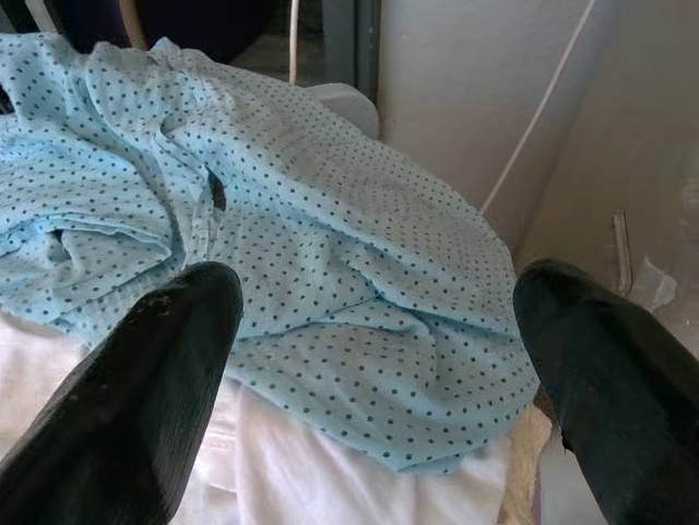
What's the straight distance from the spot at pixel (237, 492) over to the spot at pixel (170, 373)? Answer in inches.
Approx. 4.4in
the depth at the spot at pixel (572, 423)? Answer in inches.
Approx. 3.2in
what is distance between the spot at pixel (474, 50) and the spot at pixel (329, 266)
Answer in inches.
Approx. 25.4in
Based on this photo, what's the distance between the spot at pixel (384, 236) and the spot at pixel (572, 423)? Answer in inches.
Approx. 5.3in
